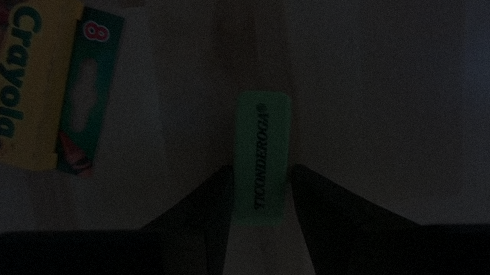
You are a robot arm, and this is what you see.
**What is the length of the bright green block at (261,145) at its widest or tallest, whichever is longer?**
Roughly 55 millimetres at its longest.

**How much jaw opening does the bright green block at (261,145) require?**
22 millimetres or so.

